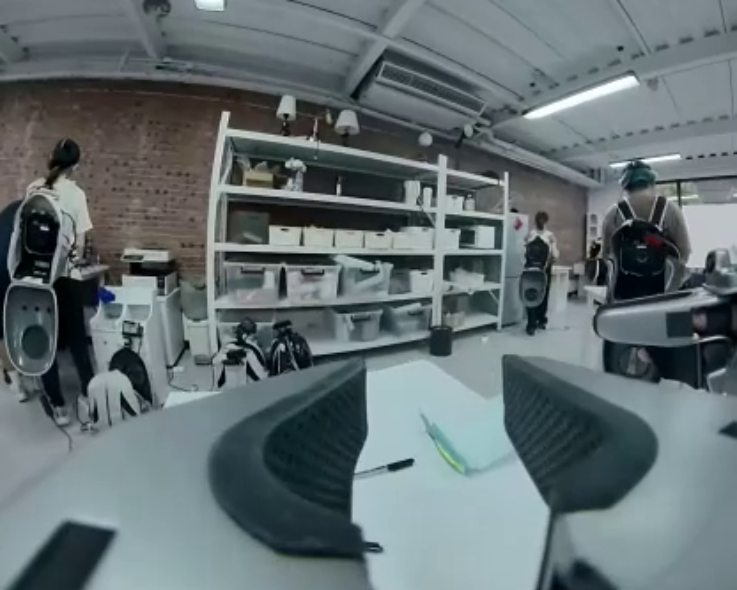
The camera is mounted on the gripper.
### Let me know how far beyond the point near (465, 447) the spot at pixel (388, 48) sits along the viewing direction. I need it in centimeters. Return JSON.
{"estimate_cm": 127}

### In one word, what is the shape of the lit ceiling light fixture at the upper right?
Rectangular

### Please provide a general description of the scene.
The view looks out over a pale work surface, with two dark, textured gripper fingers in the foreground and a pen and a pale green packet lying near them. Behind it is a large room with a brick wall and white shelving that holds bins, boxes and lamps. Several people wearing backpack-like equipment are standing around the room.

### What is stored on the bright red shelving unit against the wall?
The shelving is white, not red; it holds bins, boxes and lamps.

